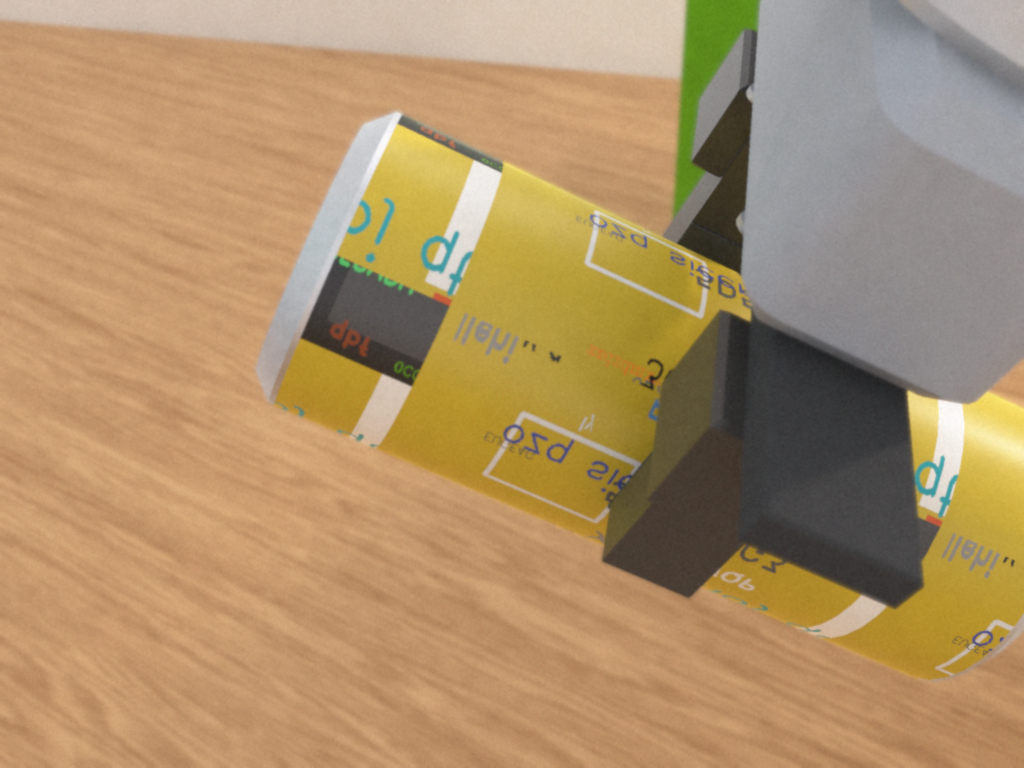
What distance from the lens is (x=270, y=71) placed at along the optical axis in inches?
126.30

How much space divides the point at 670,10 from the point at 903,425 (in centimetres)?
303.4

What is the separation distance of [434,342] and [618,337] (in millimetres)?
28

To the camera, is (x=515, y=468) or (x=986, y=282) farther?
(x=515, y=468)

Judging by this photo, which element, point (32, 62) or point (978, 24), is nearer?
point (978, 24)

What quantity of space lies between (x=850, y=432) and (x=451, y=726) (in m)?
1.324

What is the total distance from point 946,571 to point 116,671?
4.748 ft

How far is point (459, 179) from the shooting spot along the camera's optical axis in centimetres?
17.8

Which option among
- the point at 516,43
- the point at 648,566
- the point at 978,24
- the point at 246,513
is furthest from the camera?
the point at 516,43

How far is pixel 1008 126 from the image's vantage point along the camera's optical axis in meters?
0.117

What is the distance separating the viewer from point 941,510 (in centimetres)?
18.5

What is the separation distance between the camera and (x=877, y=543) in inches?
4.87

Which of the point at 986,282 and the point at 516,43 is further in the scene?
the point at 516,43

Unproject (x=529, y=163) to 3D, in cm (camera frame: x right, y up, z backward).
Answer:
(4.0, 51.0, -267.8)

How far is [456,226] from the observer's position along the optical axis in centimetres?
17.3

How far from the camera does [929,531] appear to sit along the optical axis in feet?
0.605

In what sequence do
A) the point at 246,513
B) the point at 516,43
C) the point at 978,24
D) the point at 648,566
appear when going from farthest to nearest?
the point at 516,43
the point at 246,513
the point at 648,566
the point at 978,24

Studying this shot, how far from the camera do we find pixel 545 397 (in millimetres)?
175

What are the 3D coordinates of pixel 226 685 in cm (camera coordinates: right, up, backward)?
(-35.7, -37.7, -144.9)

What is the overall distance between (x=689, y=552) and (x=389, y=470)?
5.358 feet

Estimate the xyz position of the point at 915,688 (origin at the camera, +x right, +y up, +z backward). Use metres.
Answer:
(0.494, -0.373, -1.419)

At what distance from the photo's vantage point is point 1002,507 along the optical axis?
0.613 feet

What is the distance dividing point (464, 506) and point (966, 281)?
1603 mm
